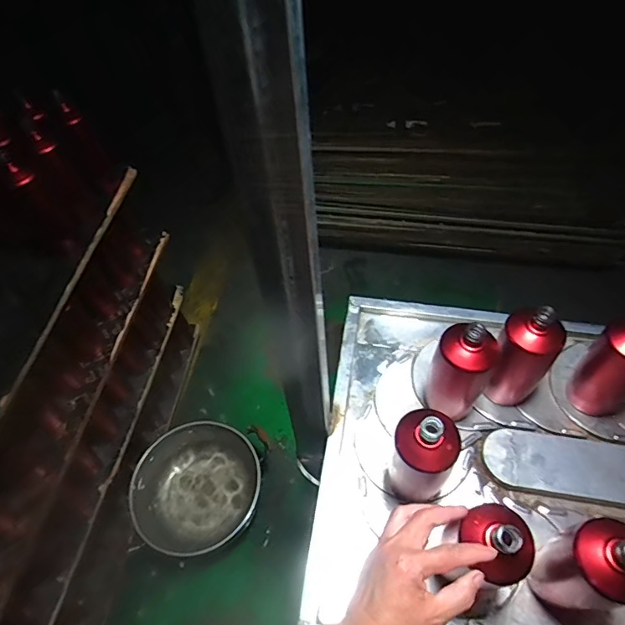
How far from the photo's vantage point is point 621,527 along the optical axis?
1.586ft

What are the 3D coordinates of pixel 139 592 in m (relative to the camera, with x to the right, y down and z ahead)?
(-0.518, 0.839, 1.401)

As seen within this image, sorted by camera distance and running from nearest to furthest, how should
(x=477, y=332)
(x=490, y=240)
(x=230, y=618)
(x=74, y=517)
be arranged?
1. (x=477, y=332)
2. (x=74, y=517)
3. (x=230, y=618)
4. (x=490, y=240)

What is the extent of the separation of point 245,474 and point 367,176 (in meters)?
1.00

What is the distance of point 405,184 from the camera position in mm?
1548

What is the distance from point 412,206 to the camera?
1.64 metres

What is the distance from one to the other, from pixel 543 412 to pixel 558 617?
0.904 feet

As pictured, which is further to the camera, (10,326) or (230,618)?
(230,618)

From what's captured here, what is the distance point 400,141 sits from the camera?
1.42m

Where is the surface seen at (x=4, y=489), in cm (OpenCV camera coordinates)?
(-52.4, 30.2, 79.6)

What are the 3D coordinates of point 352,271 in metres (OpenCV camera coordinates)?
(0.155, -0.161, 1.821)

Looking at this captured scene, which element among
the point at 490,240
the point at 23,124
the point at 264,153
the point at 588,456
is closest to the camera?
the point at 264,153

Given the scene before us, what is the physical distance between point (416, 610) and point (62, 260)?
0.85 meters

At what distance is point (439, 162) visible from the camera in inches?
56.09

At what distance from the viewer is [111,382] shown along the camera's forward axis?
3.651 ft

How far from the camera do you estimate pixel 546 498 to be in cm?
66.5

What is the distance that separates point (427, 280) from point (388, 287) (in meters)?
0.19

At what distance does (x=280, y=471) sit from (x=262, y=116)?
1299mm

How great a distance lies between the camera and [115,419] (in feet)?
3.70

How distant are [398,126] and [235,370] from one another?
0.97 m

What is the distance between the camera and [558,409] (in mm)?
738

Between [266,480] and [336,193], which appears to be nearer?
[266,480]

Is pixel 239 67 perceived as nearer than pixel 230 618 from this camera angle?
Yes
